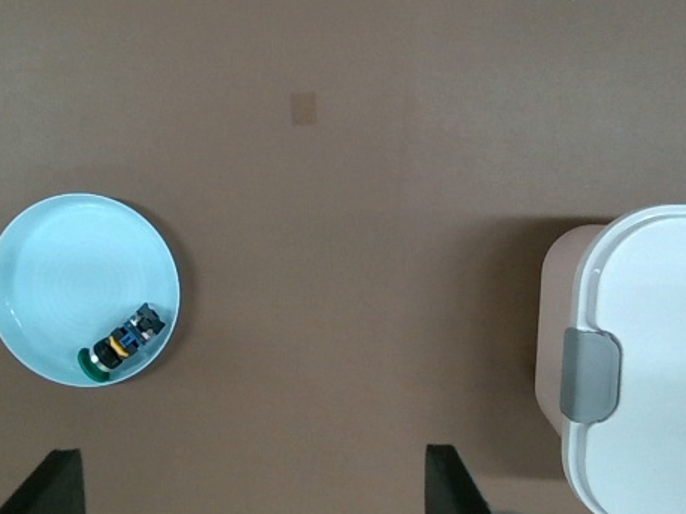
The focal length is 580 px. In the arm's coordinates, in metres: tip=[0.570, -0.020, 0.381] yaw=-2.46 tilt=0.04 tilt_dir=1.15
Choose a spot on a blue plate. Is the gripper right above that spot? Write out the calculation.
Blue plate: pixel (78, 260)
Going straight down, the gripper lands at: (300, 259)
Offset right in the image ~ -0.215 m
Offset up in the image ~ 0.002 m
Image right, in the arm's axes = (cos(yaw), sin(yaw)) = (cos(-2.46), sin(-2.46)) = (-0.777, -0.630)
Image up, in the arm's axes = (-sin(yaw), cos(yaw)) = (0.630, -0.777)
Move = offset right * image right + offset up * image up = -0.215 * (-0.777, -0.630) + 0.002 * (0.630, -0.777) = (0.168, 0.134) m
Target = tip + move = (0.570, -0.020) + (0.168, 0.134) = (0.738, 0.114) m
Length of the move = sqrt(0.168**2 + 0.134**2) = 0.215 m
Lined up (within 0.02 m)? 0.215 >= 0.02, so no
